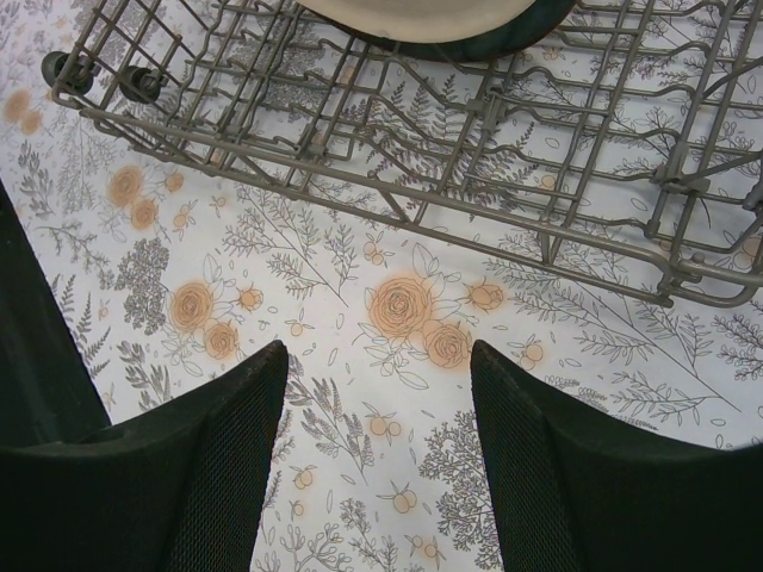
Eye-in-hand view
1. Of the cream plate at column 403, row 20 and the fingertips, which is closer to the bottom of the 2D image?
The fingertips
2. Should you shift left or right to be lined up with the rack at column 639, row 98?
right
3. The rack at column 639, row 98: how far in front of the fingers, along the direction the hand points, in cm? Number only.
19.8
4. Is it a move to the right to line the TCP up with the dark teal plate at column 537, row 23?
Yes
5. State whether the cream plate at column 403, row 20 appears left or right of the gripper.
right
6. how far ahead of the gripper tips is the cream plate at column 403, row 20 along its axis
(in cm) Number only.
21.4
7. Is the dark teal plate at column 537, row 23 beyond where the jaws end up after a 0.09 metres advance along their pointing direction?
Yes
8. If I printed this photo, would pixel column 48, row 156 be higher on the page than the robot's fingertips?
Yes
